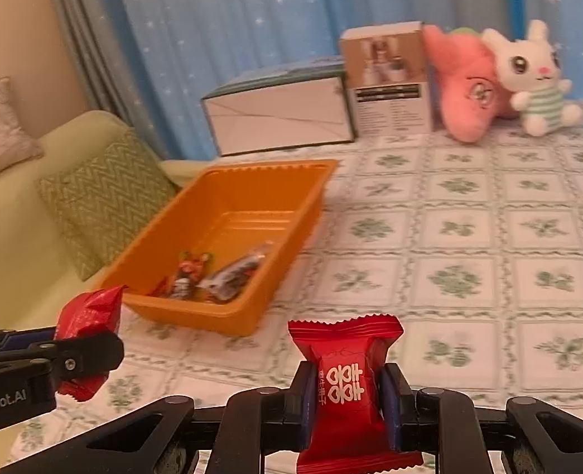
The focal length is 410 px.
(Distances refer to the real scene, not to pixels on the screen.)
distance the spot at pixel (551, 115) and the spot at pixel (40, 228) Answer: 1.430 metres
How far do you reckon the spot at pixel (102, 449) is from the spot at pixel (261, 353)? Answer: 0.315 metres
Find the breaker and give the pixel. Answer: I can't see the breaker here.
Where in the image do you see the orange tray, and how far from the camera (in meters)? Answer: (249, 310), 0.374 metres
